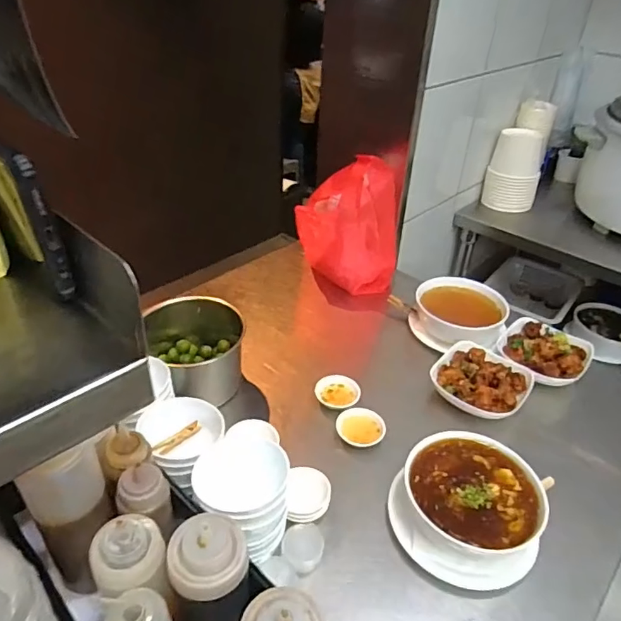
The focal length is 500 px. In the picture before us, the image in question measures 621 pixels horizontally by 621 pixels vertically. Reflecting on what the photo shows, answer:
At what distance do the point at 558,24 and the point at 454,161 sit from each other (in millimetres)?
460

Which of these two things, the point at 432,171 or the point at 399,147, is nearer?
the point at 399,147

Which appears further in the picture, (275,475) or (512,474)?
(512,474)

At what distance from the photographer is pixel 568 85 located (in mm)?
1448

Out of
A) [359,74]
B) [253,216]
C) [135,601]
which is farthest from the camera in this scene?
[253,216]

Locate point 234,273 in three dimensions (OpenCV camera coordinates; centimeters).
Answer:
(-16.7, -8.2, 110.9)

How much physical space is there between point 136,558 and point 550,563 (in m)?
0.489

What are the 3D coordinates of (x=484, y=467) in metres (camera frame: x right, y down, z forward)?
(0.230, 0.208, 0.666)

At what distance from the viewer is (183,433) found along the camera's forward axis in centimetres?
65.7

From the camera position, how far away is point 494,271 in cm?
161.1

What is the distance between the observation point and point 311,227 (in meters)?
1.047

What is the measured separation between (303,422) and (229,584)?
0.403 meters

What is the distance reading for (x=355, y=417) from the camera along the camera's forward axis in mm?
783

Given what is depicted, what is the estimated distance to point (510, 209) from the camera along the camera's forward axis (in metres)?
1.416

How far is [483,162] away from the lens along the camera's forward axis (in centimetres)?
135.8

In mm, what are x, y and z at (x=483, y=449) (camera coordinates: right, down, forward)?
(236, 190, 686)

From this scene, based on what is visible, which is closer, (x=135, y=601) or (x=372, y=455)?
(x=135, y=601)

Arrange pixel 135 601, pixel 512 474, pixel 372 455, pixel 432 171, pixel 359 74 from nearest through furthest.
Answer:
1. pixel 135 601
2. pixel 512 474
3. pixel 372 455
4. pixel 359 74
5. pixel 432 171

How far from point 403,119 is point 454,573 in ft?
2.682

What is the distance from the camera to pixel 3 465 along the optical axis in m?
0.214

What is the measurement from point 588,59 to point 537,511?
1.441m

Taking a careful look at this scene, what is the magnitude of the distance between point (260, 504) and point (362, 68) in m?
0.864

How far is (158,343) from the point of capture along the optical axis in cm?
90.4
